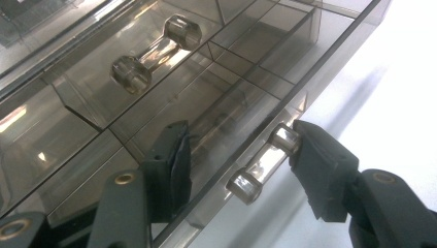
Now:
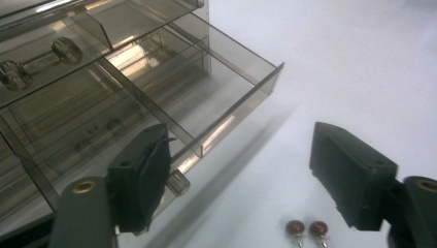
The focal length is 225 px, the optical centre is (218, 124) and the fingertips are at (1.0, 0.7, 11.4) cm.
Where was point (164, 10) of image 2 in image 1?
out of view
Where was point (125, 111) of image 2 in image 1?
[231, 102]
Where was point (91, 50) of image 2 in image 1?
[207, 27]
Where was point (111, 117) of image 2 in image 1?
[217, 113]
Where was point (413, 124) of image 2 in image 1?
out of view
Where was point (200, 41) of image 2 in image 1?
[314, 1]
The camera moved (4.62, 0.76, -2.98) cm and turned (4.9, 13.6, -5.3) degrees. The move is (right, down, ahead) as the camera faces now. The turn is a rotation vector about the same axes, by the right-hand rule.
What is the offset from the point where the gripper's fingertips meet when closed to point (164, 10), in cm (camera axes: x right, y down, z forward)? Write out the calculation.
Match in image 1: out of view, so can't triangulate
Depth by eye ~ 14.9 cm
Right of the camera = (x - centre x) * depth / focal length = (164 - 218) * 14.9 / 225 = -3.6 cm
Down from the camera = (y - centre y) * depth / focal length = (10 - 124) * 14.9 / 225 = -7.5 cm
Offset = (right, down, depth) - fingertips = (-3.6, -7.5, 14.9) - (1.0, 0.7, 11.4) = (-4.6, -8.2, 3.5) cm
Would the fingertips close on that exact spot? no
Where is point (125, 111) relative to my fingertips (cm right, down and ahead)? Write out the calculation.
Match in image 1: (231, 102)
Lens distortion: small
Without the rotation = (231, 102) rotated by (-4.9, -13.6, 5.3) degrees = (178, 120)
Shift in x = 178 - 125 = 53 px
Pixels from centre = 178 - 218 = -40 px
Depth = (focal length * move right - pixels from centre * move ahead) / shift = (225 * 4.62 - (-40) * (-2.98)) / 53 = (1039.5 - 119.2) / 53 = 920.3 / 53 = 17.4 cm
Right of the camera = (x - centre x) * depth / focal length = (125 - 218) * 17.4 / 225 = -7.2 cm
Down from the camera = (y - centre y) * depth / focal length = (111 - 124) * 17.4 / 225 = -1.0 cm
Offset = (right, down, depth) - fingertips = (-7.2, -1.0, 17.4) - (1.0, 0.7, 11.4) = (-8.2, -1.7, 6.0) cm
Would the fingertips close on that exact spot? no
